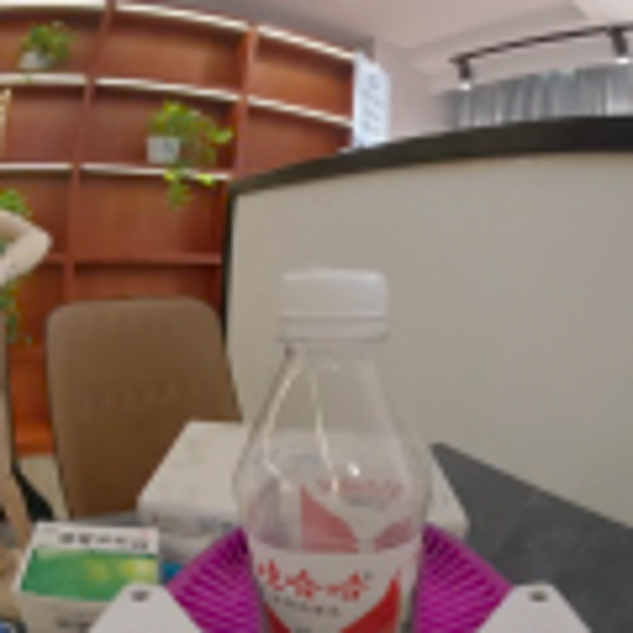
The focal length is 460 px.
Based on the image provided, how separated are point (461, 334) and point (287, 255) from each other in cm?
48.3

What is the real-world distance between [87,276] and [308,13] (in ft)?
6.121

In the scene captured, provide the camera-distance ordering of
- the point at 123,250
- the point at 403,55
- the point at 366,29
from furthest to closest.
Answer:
the point at 403,55, the point at 366,29, the point at 123,250

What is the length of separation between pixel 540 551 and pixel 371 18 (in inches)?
106.88

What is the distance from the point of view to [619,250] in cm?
39.5

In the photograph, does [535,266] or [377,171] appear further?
[377,171]

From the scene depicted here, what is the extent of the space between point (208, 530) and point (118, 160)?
2.208m

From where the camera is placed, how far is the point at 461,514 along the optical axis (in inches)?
11.55

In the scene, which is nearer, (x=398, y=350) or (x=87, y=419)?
(x=398, y=350)

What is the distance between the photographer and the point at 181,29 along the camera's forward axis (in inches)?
82.68

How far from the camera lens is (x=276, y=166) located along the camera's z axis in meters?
2.510

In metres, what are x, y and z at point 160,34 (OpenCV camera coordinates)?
(-0.856, -1.539, 2.057)

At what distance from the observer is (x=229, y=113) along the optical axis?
227.8 cm

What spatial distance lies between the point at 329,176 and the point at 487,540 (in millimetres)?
671

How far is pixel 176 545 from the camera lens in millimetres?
282

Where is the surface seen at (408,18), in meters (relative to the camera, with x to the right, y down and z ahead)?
(0.506, -1.714, 2.199)

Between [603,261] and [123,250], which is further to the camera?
[123,250]

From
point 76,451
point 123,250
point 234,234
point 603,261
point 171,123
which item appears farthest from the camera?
point 123,250

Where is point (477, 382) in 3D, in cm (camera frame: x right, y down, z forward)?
(20.6, 8.3, 56.3)

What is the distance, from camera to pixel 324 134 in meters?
2.637

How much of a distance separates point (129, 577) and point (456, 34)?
9.669 ft

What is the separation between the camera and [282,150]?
8.235ft

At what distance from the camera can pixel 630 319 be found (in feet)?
1.269
